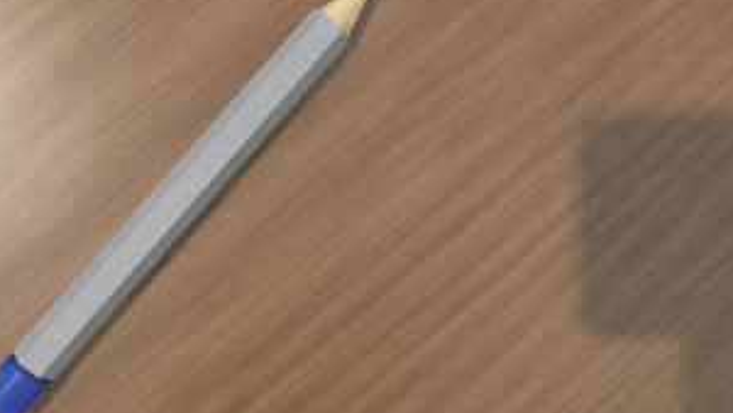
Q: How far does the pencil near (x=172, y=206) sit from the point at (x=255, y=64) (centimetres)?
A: 3.3 cm
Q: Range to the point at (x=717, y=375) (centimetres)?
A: 18.4 cm
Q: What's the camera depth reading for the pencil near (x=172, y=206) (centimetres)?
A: 15.4 cm
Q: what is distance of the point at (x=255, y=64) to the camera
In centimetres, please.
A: 16.4 cm
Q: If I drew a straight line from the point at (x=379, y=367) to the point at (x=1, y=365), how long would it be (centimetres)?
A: 7.4 cm
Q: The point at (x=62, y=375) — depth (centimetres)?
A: 16.1 cm
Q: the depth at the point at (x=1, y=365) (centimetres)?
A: 15.3 cm
